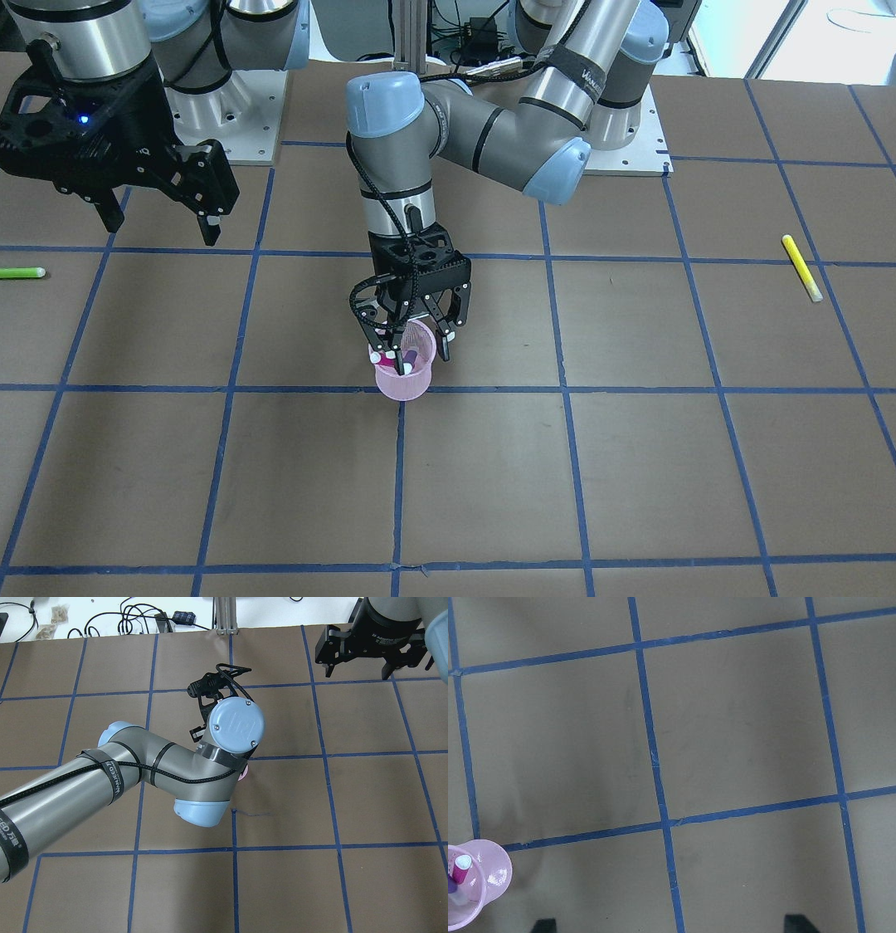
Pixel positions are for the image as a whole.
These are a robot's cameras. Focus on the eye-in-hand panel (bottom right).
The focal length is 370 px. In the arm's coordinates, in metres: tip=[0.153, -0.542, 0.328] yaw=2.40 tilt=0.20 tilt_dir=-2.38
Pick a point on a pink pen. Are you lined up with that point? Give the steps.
Pink pen: at (460, 870)
Going straight down, the gripper lands at: (648, 855)
Offset right in the image ≈ -0.202 m
Offset up in the image ≈ -0.003 m
Image right, in the arm's axes = (cos(yaw), sin(yaw)) = (cos(2.40), sin(2.40)) = (-0.737, 0.675)
Image up, in the arm's axes = (-sin(yaw), cos(yaw)) = (-0.675, -0.737)
Move = offset right × image right + offset up × image up = -0.202 × (-0.737, 0.675) + (-0.003) × (-0.675, -0.737) = (0.151, -0.134) m
New position = tip + move = (0.153, -0.542) + (0.151, -0.134) = (0.304, -0.676) m
Distance to move = √(0.151² + (-0.134)²) = 0.202 m
Lined up (within 0.02 m)? 0.202 ≥ 0.02, so no
